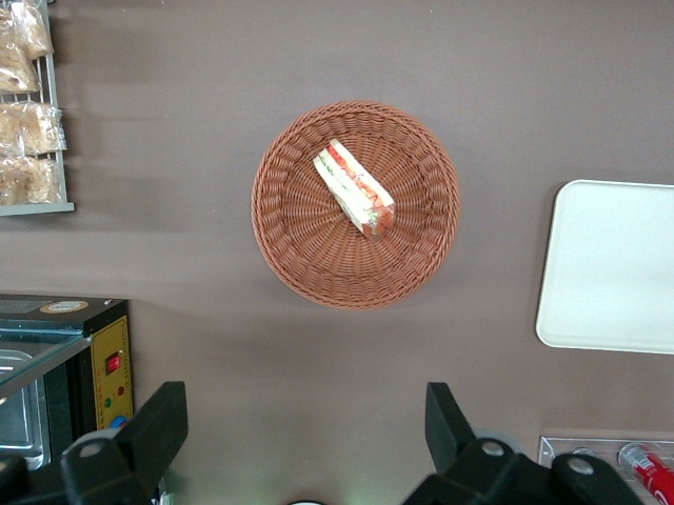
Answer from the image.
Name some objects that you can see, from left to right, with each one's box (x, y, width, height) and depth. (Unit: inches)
bagged bread: [0, 101, 66, 54], 23.6 in
bagged bread: [0, 157, 62, 47], 24.1 in
white tray: [0, 0, 75, 216], 23.4 in
black toaster oven: [0, 295, 134, 174], 21.0 in
brown wicker basket: [253, 101, 206, 208], 24.6 in
wrapped sandwich: [313, 139, 82, 101], 20.1 in
white tray: [536, 180, 138, 174], 25.2 in
red soda can: [618, 443, 56, 62], 25.8 in

